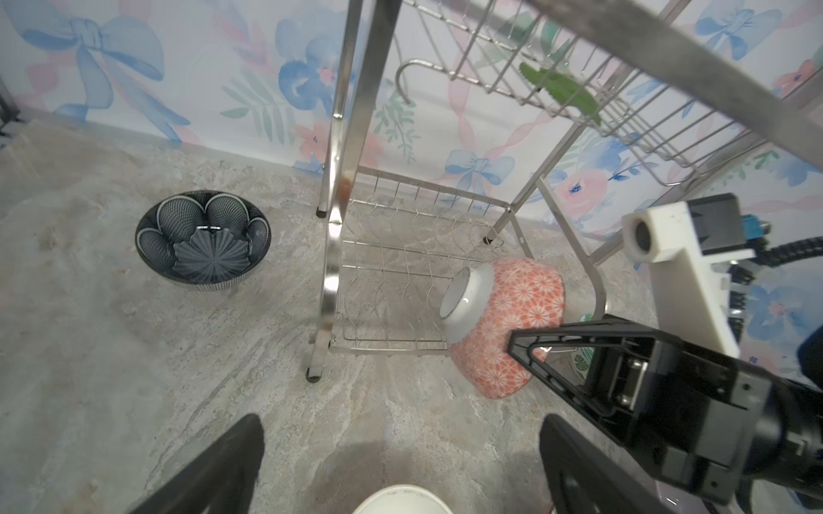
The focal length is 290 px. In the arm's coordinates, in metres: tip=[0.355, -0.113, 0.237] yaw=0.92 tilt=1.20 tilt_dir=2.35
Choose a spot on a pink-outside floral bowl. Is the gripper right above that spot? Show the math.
Pink-outside floral bowl: pixel (512, 312)
Where the gripper would land: (314, 494)
Error right in the image ~ 0.095 m
Error up in the image ~ 0.083 m
Image right, in the arm's axes = (cos(yaw), sin(yaw)) = (cos(0.92), sin(0.92)) = (0.606, 0.796)
Image up, in the arm's axes = (-sin(yaw), cos(yaw)) = (-0.796, 0.606)
Move = error right * image right + error up * image up = 0.095 * (0.606, 0.796) + 0.083 * (-0.796, 0.606) = (-0.008, 0.126) m
Target = tip + move = (0.355, -0.113) + (-0.008, 0.126) = (0.347, 0.013) m
Distance to move = sqrt((-0.008)**2 + 0.126**2) = 0.126 m
Lined up (within 0.02 m)? 0.126 >= 0.02, so no
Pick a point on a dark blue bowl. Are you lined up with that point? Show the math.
Dark blue bowl: pixel (202, 238)
Where the gripper would land: (314, 494)
Error right in the image ~ -0.171 m
Error up in the image ~ 0.217 m
Image right, in the arm's axes = (cos(yaw), sin(yaw)) = (cos(0.92), sin(0.92)) = (0.606, 0.796)
Image up, in the arm's axes = (-sin(yaw), cos(yaw)) = (-0.796, 0.606)
Move = error right * image right + error up * image up = -0.171 * (0.606, 0.796) + 0.217 * (-0.796, 0.606) = (-0.276, -0.005) m
Target = tip + move = (0.355, -0.113) + (-0.276, -0.005) = (0.079, -0.118) m
Distance to move = sqrt((-0.276)**2 + (-0.005)**2) = 0.276 m
Lined up (within 0.02 m)? 0.276 >= 0.02, so no
